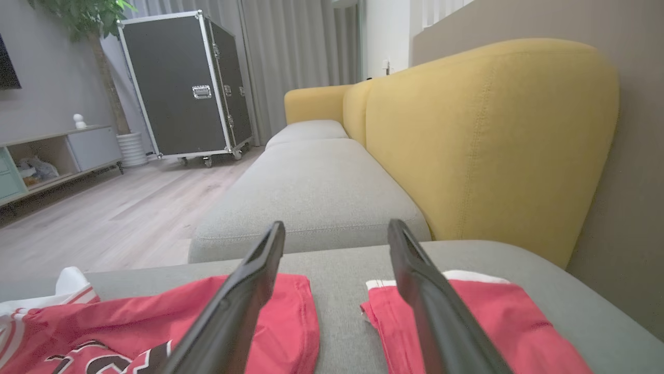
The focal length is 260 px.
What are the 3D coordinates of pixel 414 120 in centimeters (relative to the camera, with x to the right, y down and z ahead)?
(22.3, -23.6, 69.5)

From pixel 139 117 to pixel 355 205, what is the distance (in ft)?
12.315

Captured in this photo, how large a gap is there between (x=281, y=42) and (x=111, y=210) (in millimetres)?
2601

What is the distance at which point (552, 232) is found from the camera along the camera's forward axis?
20.38 inches

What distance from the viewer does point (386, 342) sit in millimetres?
196

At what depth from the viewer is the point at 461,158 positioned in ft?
1.619

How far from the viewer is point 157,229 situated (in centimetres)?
134.7

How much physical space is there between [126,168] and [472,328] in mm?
3572

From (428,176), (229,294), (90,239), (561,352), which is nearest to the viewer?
(229,294)

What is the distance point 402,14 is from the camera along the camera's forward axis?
158.2cm

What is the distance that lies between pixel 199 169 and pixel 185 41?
3.578 feet

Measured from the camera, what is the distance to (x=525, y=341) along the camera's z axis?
20.7cm

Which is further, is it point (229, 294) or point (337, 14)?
point (337, 14)

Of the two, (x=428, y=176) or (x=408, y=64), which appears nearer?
(x=428, y=176)

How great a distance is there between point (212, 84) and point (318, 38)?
1.565 meters

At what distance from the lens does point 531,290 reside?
1.009 ft

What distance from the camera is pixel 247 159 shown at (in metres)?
2.702

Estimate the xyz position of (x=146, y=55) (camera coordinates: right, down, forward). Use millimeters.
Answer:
(-1563, -1275, 2085)

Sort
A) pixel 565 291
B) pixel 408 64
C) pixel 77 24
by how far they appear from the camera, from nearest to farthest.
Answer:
pixel 565 291, pixel 408 64, pixel 77 24

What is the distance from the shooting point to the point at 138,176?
2432 mm

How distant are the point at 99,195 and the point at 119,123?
1.159m

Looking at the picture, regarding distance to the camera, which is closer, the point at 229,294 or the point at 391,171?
the point at 229,294

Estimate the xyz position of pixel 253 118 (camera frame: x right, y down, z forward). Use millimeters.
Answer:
(-1025, -1167, 3333)
